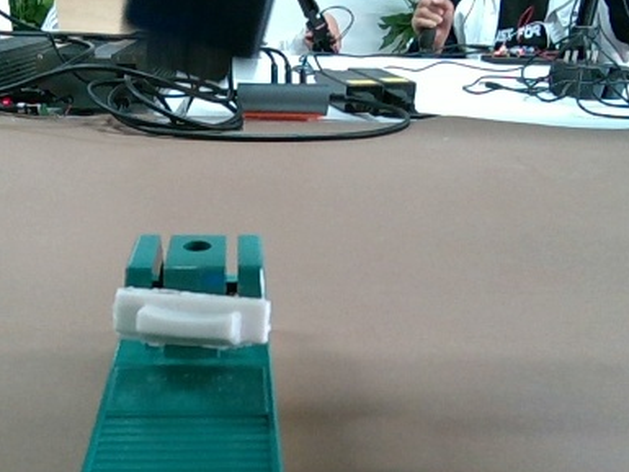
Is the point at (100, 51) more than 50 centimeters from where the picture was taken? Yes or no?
yes
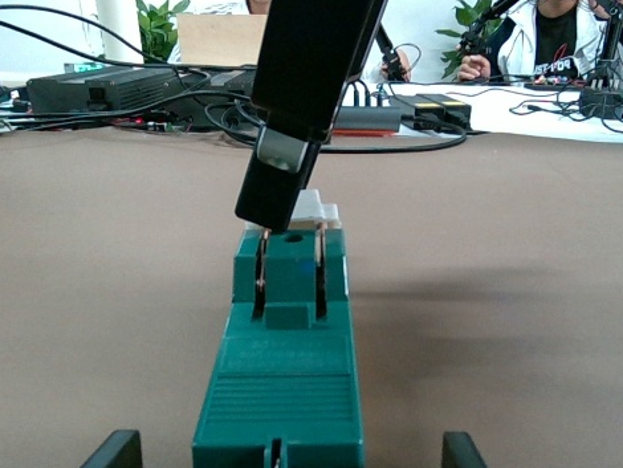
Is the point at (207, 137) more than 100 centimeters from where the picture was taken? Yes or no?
no
